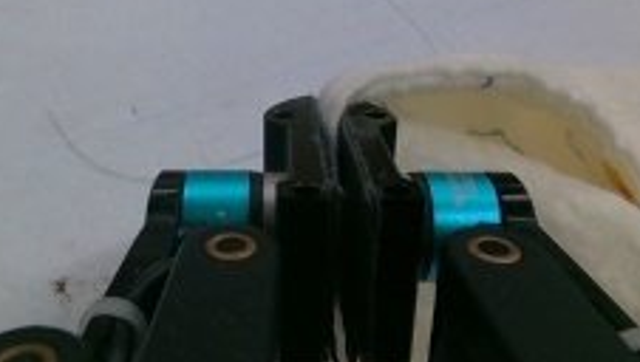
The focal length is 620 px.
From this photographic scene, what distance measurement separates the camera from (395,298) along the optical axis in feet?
0.26

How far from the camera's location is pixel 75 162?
0.524ft

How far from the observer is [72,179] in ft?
0.51

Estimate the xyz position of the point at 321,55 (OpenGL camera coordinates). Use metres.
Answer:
(0.000, 0.045, -0.217)

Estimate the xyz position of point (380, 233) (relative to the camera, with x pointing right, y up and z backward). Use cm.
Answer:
(0.7, -0.6, -7.8)

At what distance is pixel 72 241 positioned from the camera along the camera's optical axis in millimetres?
146

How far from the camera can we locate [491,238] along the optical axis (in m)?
0.07

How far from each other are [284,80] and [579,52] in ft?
0.45

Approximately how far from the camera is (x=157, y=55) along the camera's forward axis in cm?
19.3

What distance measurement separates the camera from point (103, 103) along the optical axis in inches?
6.87

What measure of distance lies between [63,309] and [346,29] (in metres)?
0.14

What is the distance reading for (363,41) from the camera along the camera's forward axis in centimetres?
22.9

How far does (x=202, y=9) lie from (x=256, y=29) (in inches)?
0.82

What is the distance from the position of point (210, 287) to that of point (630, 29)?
0.945ft

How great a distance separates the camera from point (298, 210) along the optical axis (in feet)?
0.26

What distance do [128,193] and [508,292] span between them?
115mm

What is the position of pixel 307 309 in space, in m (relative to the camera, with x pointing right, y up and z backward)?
(-0.002, -0.017, -0.082)
